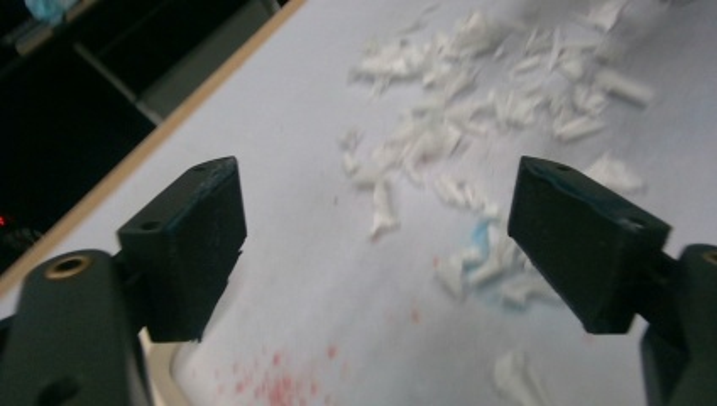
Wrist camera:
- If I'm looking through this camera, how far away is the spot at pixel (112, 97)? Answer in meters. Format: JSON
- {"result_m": 1.448}
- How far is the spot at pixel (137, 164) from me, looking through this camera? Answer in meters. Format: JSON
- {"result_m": 0.443}
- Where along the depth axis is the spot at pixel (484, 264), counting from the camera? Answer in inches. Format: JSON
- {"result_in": 7.0}
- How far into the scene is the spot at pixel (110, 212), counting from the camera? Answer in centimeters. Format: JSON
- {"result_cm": 37.0}
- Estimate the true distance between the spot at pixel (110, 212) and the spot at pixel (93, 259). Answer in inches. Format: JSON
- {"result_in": 14.2}
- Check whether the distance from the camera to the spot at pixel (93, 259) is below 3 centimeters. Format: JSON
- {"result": false}
